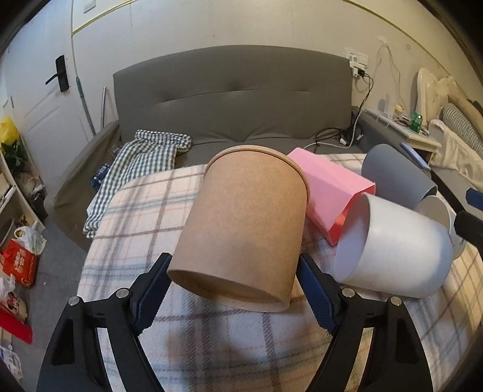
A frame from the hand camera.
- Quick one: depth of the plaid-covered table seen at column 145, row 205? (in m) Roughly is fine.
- 0.21 m or so.
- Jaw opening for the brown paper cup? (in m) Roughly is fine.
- Probably around 0.07 m.
